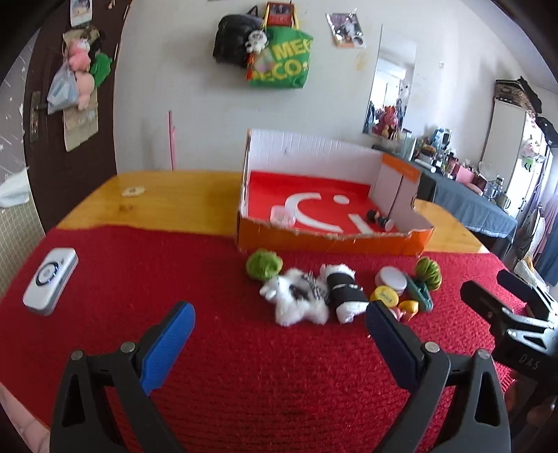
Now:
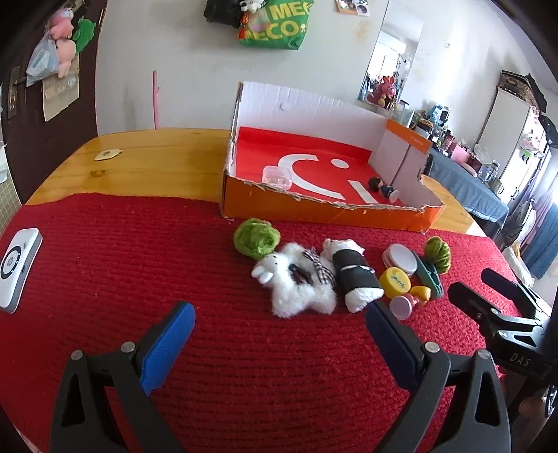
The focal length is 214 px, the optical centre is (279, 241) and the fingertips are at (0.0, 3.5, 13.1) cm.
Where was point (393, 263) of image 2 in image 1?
[383, 283]
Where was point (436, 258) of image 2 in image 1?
[425, 276]
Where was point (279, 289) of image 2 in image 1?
[281, 303]
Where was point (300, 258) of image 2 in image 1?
[299, 280]
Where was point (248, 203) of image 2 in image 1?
[257, 238]
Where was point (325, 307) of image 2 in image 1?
[318, 318]
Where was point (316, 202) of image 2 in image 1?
[311, 236]
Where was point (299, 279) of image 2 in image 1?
[297, 296]
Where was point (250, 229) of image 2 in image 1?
[259, 258]
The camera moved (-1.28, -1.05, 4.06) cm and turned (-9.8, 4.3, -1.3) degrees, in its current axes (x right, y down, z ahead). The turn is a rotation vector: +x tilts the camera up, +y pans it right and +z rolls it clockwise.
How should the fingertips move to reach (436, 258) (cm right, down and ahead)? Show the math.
Match in image 1: (425, 276)
Lens distortion: too large to triangulate
Depth ≈ 18.8 cm
Right of the camera ≈ 17.2 cm
Down from the camera ≈ 1.8 cm
From the fingertips = (right, down, depth) - fingertips = (17.2, 1.8, 18.8) - (0.0, 3.5, 13.1) = (17.2, -1.7, 5.7) cm
Between the fingers? no
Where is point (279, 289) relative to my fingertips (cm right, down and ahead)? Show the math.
Match in image 1: (281, 303)
Lens distortion: small
With the camera's turn undone = (281, 303) rotated by (9.8, -4.3, 1.3) degrees = (264, 265)
Parallax in y = 265 - 289 = -24 px
Pixels from centre = 265 - 241 = 24 px
Depth = (focal length × move down - pixels from centre × move ahead) / parallax = (214 × (-1.05) - 24 × 4.06) / (-24) = (-224.7 - 97.44) / (-24) = -322.14 / (-24) = 13.4 cm
Right of the camera = (x - centre x) × depth / focal length = (279 - 279) × 13.4 / 214 = 0.0 cm
Down from the camera = (y - centre y) × depth / focal length = (289 - 241) × 13.4 / 214 = 3.0 cm
From the fingertips = (right, down, depth) - fingertips = (0.0, 3.0, 13.4) - (0.0, 3.5, 13.1) = (0.0, -0.5, 0.3) cm
Between the fingers? yes
